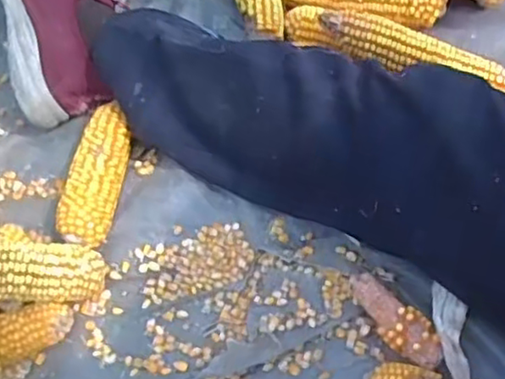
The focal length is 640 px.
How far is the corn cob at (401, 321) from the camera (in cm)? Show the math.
Edge pixels: (350, 288), (442, 356)
Physical span ≈ 10.2 cm
Apparent span = √((442 - 350)² + (356 - 288)²) = 114 px
Distance from the camera = focal length × physical span / apparent span = 640 × 10.2 / 114 = 57.3 cm
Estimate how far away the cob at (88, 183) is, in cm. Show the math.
Edge pixels: (116, 103), (76, 243)
Physical span ≈ 14.5 cm
Apparent span = √((116 - 76)² + (243 - 103)²) = 146 px
Distance from the camera = focal length × physical span / apparent span = 640 × 14.5 / 146 = 63.6 cm
